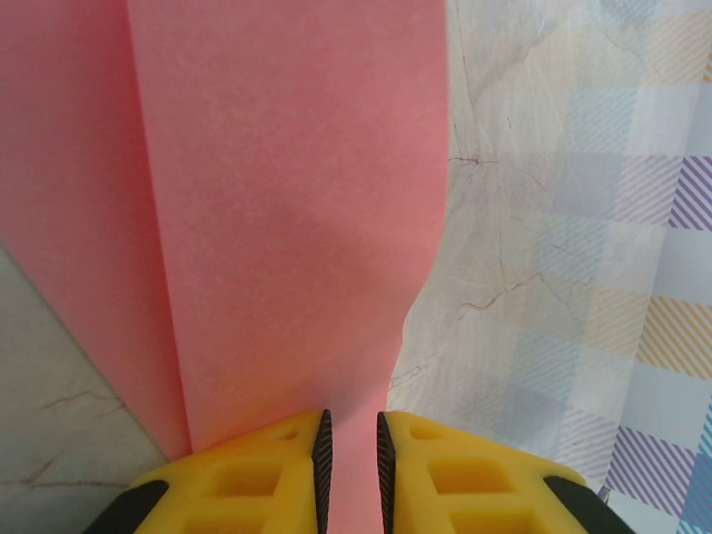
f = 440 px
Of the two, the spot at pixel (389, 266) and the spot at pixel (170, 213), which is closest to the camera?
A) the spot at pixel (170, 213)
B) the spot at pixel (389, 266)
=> A) the spot at pixel (170, 213)
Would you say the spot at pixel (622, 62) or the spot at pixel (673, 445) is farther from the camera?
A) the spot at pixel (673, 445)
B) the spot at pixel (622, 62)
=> A) the spot at pixel (673, 445)
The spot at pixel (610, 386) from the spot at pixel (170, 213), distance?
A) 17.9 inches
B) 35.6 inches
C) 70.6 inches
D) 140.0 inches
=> A) 17.9 inches
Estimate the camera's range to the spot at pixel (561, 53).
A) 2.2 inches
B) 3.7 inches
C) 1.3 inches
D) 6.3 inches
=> D) 6.3 inches
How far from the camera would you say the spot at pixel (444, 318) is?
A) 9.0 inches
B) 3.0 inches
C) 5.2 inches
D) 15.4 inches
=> C) 5.2 inches
